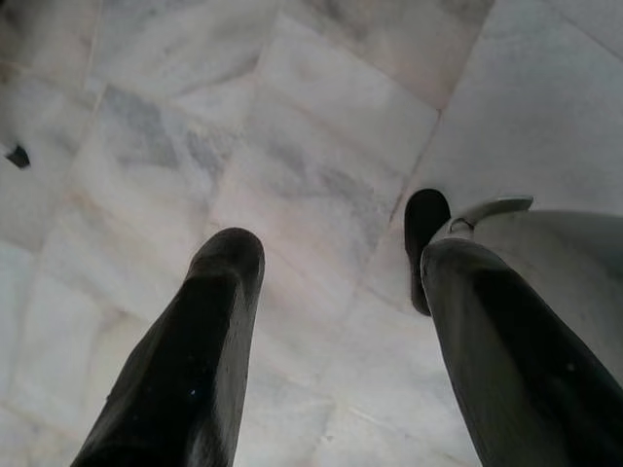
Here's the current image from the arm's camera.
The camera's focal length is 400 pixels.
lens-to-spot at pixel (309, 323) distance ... 65.1 centimetres
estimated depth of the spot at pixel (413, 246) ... 60.6 centimetres
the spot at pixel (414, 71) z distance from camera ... 61.5 centimetres
